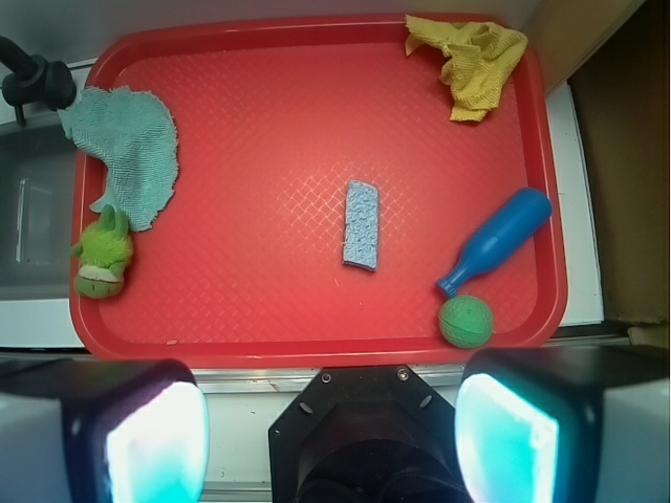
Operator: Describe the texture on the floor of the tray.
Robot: A raised crosshatch pattern
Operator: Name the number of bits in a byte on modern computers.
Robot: A byte on modern computers has eight bits.
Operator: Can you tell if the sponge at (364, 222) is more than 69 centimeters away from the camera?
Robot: No.
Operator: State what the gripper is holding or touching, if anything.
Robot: The gripper doesn't appear to be holding or touching anything.
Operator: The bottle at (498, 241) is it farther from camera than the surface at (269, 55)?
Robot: No.
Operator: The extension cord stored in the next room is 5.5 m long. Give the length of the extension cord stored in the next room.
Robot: The extension cord is 5.5 m long.
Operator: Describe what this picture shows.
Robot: A red tray holds a teal cloth, a yellow cloth, a green plush toy, a light blue sponge-like block, a blue bottle-shaped object and a green ball, with a robot gripper at the bottom edge.
